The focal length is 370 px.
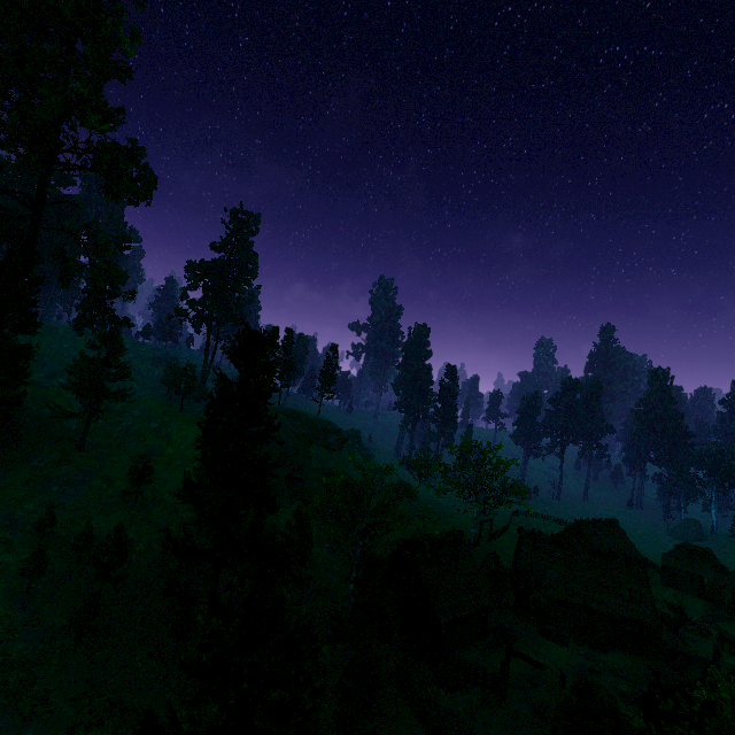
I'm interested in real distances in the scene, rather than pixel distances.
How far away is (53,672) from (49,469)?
26595mm

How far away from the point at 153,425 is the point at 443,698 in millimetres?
53638

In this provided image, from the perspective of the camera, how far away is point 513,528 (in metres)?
69.9

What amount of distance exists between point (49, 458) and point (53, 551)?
48.8 feet

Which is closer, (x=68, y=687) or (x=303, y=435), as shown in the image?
(x=68, y=687)

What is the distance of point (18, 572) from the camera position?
30.2 m

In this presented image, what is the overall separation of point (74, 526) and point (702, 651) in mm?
65874

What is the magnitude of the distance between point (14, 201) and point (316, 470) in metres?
85.5

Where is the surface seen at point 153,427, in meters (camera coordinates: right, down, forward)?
(-34.08, 9.59, 58.47)

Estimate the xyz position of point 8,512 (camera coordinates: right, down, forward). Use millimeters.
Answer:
(-34943, 14145, 35781)

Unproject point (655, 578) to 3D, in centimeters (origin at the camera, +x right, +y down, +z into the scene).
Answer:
(4572, 3349, 5841)

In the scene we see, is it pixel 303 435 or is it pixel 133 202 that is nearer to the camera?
pixel 133 202

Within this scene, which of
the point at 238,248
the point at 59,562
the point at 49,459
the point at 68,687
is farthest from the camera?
the point at 238,248

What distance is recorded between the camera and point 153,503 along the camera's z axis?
43.9 m

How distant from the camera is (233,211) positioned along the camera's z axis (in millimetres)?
78125

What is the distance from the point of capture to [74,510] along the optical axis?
130 feet

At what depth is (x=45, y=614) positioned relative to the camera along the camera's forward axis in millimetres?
27359

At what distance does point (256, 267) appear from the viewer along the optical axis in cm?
7812

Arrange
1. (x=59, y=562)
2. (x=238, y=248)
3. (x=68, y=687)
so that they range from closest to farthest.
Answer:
(x=68, y=687), (x=59, y=562), (x=238, y=248)

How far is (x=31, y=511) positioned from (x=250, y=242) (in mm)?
58768

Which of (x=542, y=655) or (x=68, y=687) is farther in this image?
(x=542, y=655)

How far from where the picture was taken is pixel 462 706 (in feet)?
82.3

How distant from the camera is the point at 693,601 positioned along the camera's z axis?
5134 cm
